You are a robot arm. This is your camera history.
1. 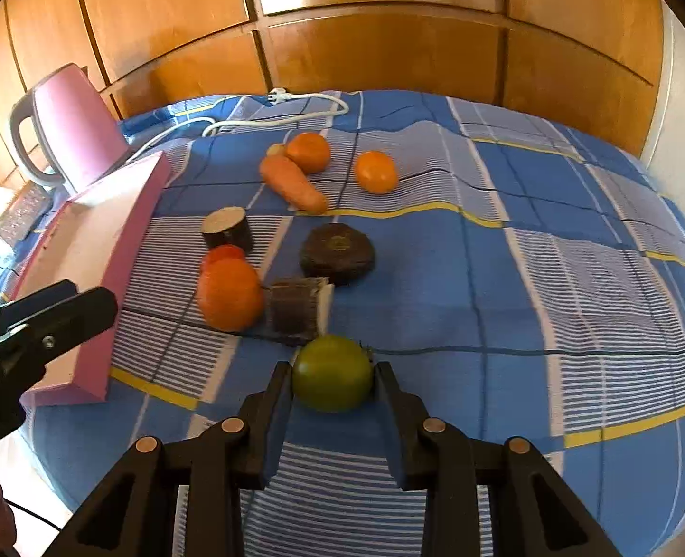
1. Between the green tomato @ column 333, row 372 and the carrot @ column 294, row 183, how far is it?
15.8cm
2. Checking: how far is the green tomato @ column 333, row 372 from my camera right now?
10.6cm
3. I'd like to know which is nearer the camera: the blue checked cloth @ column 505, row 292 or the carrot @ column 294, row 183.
the blue checked cloth
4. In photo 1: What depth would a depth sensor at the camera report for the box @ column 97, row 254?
21.5cm
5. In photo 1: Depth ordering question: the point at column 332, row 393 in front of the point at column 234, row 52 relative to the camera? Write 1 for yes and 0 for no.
1
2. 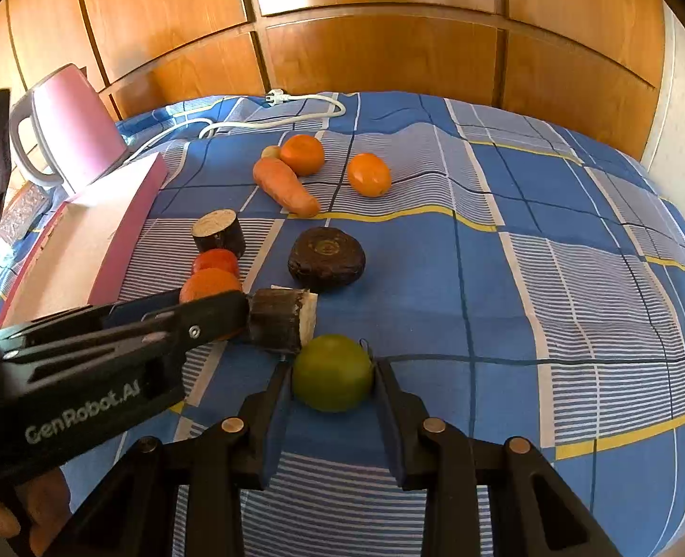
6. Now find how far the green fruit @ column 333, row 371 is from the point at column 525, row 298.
12.3cm
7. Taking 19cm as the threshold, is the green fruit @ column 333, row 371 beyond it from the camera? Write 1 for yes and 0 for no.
0
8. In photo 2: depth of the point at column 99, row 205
28.3cm
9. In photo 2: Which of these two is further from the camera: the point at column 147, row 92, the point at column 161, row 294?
the point at column 147, row 92
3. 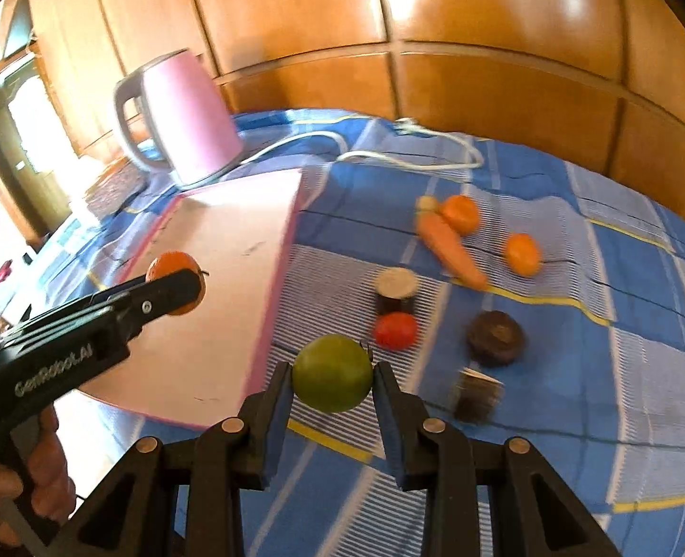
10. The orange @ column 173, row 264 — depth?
14.8cm
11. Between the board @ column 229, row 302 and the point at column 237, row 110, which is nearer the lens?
the board @ column 229, row 302
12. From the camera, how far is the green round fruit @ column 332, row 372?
10.5cm
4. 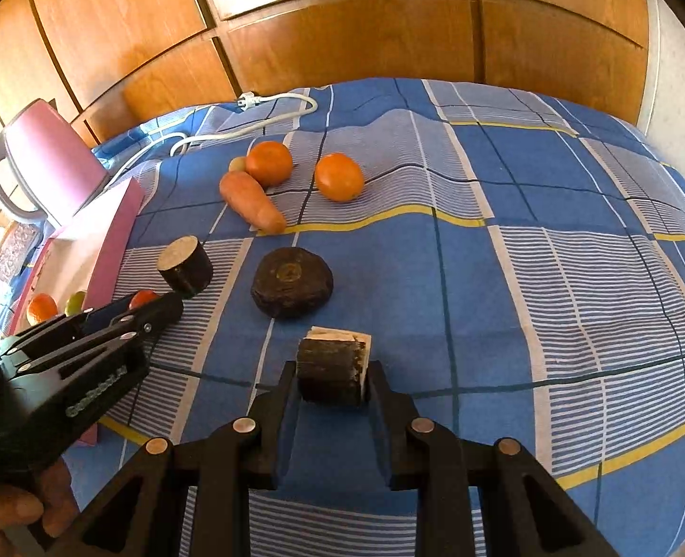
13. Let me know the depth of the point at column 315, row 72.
36.8cm
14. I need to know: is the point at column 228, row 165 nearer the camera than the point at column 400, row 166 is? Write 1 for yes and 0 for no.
0
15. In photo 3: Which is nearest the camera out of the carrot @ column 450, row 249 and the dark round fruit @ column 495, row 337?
the dark round fruit
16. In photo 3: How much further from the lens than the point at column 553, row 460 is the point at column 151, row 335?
11.4cm
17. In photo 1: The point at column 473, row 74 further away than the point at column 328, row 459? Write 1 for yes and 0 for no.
1
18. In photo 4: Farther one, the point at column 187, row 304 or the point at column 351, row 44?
the point at column 351, row 44
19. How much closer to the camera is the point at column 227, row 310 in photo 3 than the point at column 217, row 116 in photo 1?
17.1cm
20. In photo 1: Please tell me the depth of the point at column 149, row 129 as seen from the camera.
45.0cm
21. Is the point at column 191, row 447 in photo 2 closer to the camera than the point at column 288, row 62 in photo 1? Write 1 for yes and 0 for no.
1
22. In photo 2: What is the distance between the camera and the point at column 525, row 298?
14.9cm
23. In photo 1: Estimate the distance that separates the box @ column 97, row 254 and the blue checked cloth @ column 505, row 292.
34.8cm
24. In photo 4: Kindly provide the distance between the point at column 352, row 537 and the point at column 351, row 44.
51.0cm
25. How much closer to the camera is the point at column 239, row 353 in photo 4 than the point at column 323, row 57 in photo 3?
26.7cm
